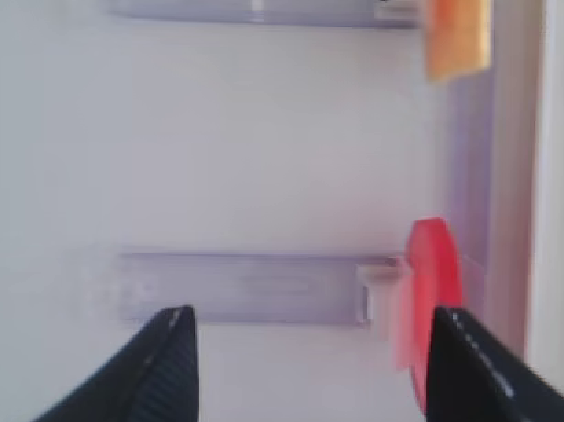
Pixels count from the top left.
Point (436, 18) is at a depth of 25.5 centimeters.
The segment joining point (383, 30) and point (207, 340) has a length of 16.6 centimeters.
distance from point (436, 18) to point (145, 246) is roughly 16.6 centimeters
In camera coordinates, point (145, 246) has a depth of 31.9 centimeters.
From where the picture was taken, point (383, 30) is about 30.1 centimeters away.
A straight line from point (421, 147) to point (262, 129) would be 7.5 centimeters long.
